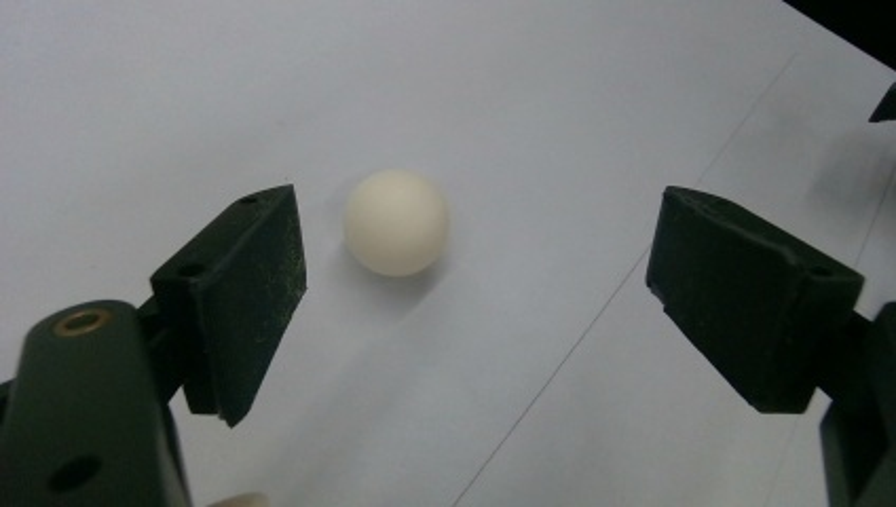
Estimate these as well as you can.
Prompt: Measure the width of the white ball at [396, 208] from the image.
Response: 3.6 centimeters.

